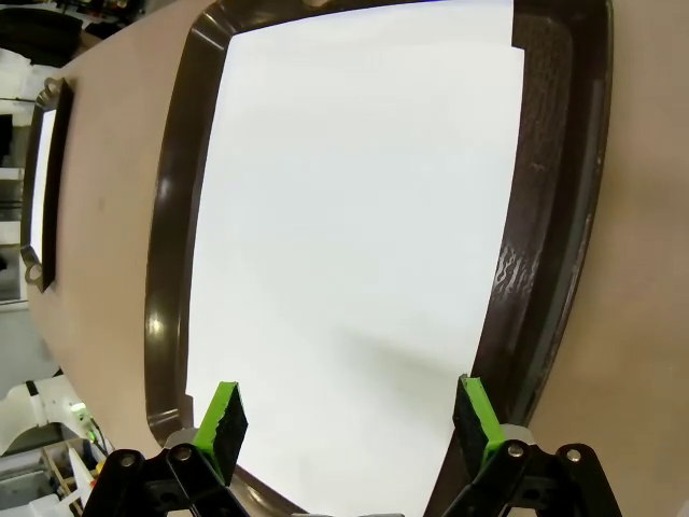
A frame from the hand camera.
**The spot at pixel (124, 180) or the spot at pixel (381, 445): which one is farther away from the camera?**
The spot at pixel (124, 180).

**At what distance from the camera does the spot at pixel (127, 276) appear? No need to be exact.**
372 mm.

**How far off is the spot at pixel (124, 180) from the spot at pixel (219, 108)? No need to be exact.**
181 mm.

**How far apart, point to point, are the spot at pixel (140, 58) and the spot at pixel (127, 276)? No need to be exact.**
249 mm.

